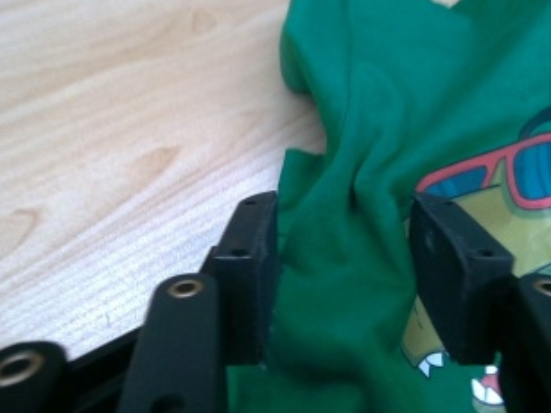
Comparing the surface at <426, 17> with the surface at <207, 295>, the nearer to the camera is the surface at <207, 295>.
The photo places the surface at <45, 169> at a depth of 144 millimetres.
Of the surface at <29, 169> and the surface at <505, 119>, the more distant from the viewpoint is the surface at <29, 169>.
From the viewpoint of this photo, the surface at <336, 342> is 91 millimetres away.
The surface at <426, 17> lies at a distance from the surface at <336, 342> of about 142 millimetres.
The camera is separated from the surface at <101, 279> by 126 millimetres.
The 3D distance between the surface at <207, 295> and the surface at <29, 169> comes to 112 millimetres.
